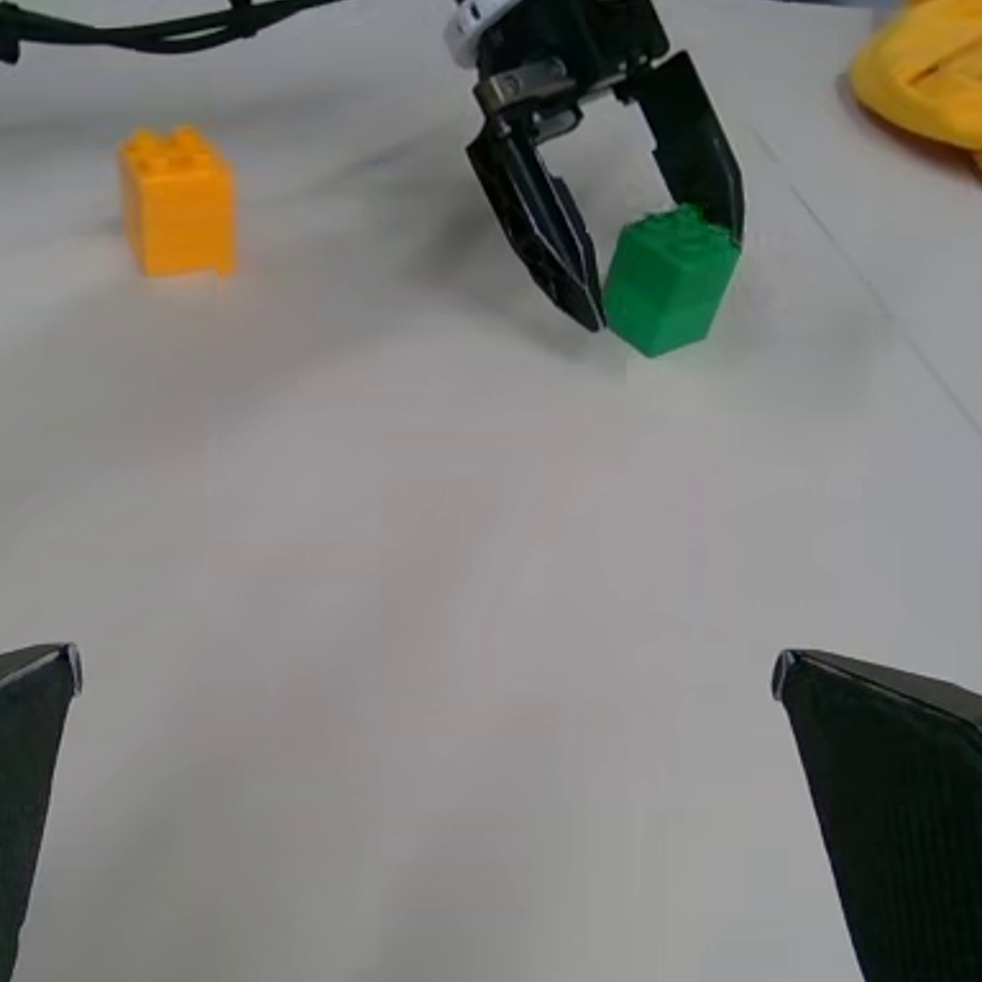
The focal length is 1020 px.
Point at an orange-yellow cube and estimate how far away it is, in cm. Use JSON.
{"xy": [172, 177], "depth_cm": 34.1}
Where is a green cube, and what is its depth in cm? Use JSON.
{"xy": [673, 257], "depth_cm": 34.1}
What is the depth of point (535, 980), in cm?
20.2
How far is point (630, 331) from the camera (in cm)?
36.3
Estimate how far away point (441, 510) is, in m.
0.294
